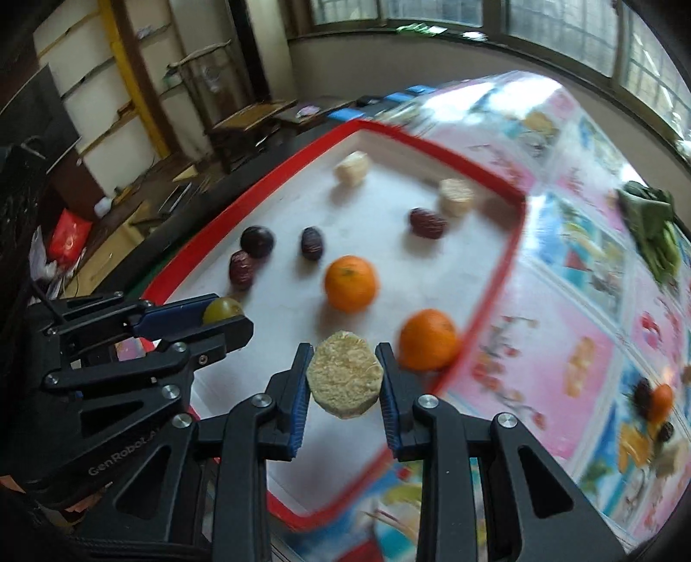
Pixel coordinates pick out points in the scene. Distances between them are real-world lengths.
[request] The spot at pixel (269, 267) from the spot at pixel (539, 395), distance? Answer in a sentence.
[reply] I'd say 8.6 in.
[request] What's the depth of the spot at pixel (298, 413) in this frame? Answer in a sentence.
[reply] It's roughly 3.0 in from the lens.
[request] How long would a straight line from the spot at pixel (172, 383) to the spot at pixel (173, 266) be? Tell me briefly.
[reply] About 5.6 in, straight-line.
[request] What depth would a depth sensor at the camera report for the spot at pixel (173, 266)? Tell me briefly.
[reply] 7.3 in, roughly.
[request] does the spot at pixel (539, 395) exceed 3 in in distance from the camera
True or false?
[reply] true
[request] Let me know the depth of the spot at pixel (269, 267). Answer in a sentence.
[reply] It's 7.9 in away.
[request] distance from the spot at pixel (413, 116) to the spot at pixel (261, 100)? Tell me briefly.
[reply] About 64.3 in apart.
